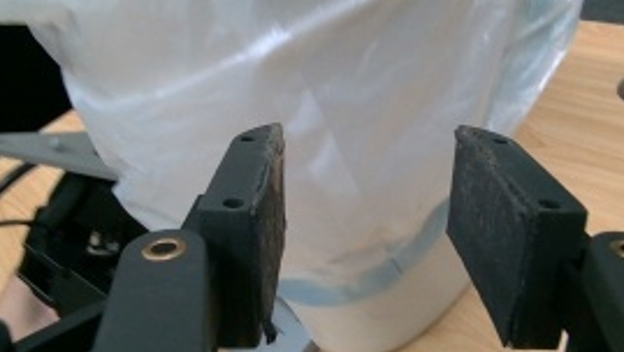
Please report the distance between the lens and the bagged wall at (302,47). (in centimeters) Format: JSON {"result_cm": 13.4}
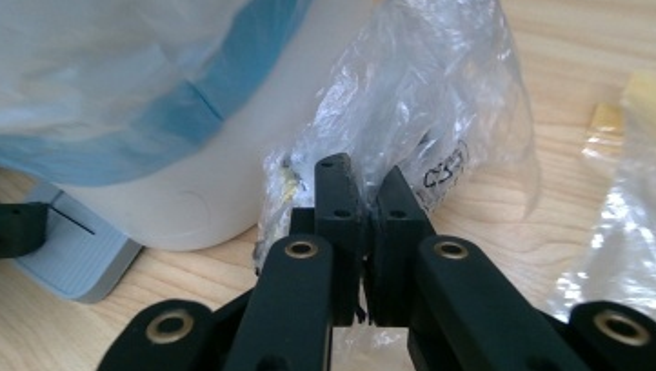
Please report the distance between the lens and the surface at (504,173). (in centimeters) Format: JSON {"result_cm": 17.6}
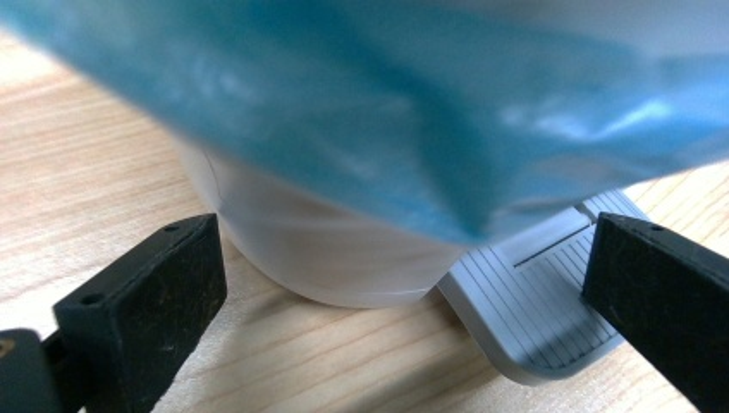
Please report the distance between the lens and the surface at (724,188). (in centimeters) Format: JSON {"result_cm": 17.4}
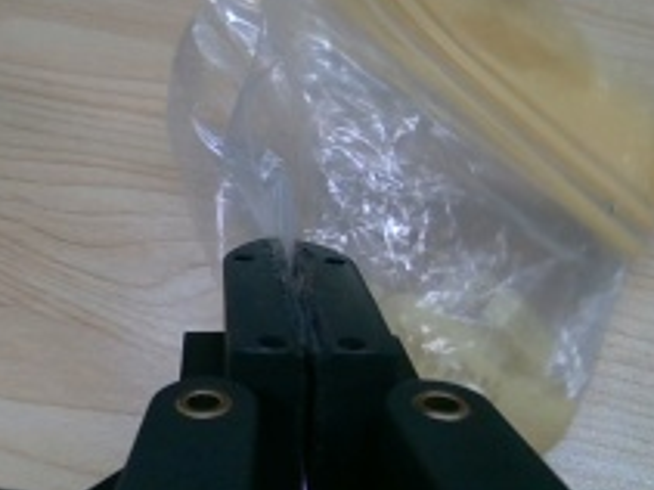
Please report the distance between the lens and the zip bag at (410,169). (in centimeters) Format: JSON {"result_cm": 16.0}
